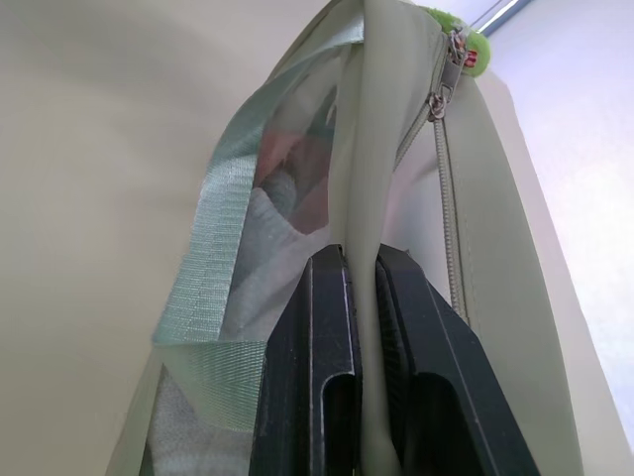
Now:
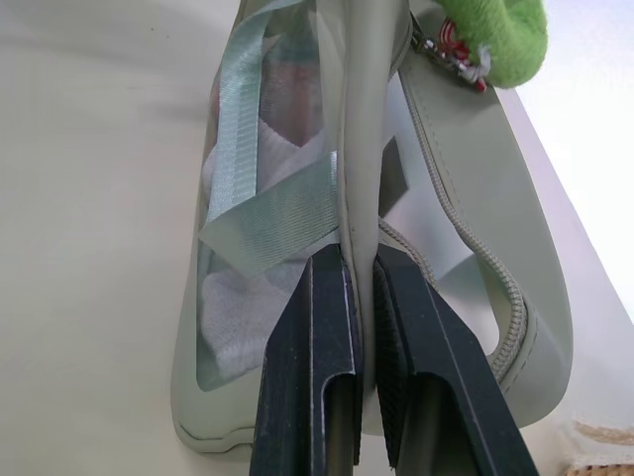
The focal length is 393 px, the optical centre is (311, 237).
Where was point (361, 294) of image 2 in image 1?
moved
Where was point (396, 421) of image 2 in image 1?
on the gripper
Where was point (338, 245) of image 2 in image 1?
on the gripper
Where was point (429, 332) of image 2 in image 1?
on the gripper
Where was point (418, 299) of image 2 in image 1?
on the gripper
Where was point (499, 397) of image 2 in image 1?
on the gripper
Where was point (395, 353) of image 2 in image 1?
on the gripper
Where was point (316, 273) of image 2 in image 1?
on the gripper
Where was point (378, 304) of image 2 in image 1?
on the gripper
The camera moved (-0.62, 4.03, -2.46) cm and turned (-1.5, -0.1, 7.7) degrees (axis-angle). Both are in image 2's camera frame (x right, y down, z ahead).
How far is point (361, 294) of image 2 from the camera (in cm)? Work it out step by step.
In image 1: it moved, so can't triangulate
Estimated depth: about 7.7 cm
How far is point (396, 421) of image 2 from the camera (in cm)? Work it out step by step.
In image 1: it moves with the camera, so can't triangulate
Estimated depth: about 6.5 cm
